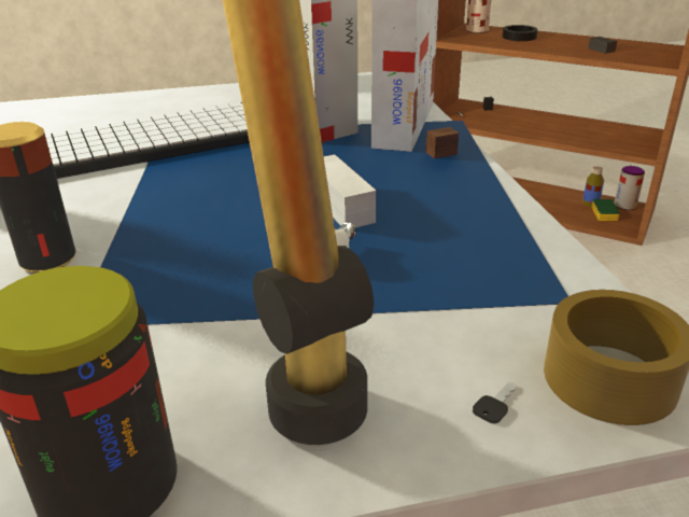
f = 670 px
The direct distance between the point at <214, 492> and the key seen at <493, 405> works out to 20.0 centimetres.
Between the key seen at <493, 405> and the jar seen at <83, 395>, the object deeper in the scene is the key.
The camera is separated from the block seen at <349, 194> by 68.8 centimetres.
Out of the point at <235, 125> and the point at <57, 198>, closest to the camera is the point at <57, 198>.
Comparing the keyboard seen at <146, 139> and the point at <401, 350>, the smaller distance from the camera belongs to the point at <401, 350>.
